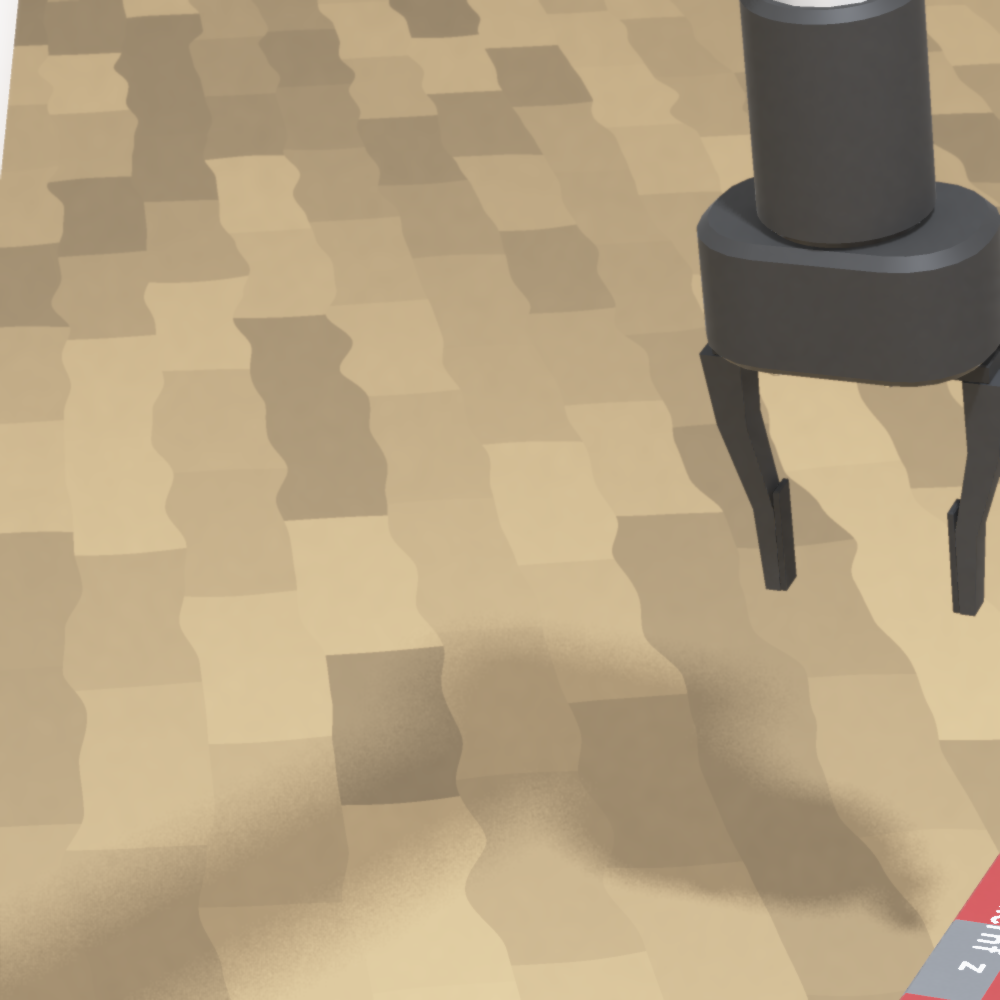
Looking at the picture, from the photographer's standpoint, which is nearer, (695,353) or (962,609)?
(962,609)

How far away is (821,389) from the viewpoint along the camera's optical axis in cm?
189.5

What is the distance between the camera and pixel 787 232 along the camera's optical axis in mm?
1166

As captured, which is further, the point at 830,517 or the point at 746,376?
the point at 830,517

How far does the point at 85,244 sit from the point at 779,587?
0.961 metres

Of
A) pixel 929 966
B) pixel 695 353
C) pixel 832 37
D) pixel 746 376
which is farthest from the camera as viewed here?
pixel 695 353

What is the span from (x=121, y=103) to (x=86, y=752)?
98.3 cm

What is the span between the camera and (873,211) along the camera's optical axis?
3.792ft

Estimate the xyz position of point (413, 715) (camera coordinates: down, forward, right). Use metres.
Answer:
(0.081, 1.539, -0.032)

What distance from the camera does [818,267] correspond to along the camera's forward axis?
1.163 m

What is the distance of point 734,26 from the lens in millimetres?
2588

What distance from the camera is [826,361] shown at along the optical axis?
1178 millimetres

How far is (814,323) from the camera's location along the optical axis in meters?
1.173

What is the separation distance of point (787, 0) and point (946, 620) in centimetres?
52.7

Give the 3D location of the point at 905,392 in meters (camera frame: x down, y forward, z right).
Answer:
(-0.049, 1.888, 0.186)

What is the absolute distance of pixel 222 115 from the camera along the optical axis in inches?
94.63

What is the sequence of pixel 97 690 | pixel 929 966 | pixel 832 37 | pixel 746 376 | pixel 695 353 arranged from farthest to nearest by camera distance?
pixel 695 353
pixel 97 690
pixel 746 376
pixel 832 37
pixel 929 966

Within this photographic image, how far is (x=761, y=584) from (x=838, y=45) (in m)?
0.553

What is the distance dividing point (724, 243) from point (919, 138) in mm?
64

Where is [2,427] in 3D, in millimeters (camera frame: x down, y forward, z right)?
(-33, 1870, -227)

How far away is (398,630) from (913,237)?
0.498 metres

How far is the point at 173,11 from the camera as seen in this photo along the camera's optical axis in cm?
266.4
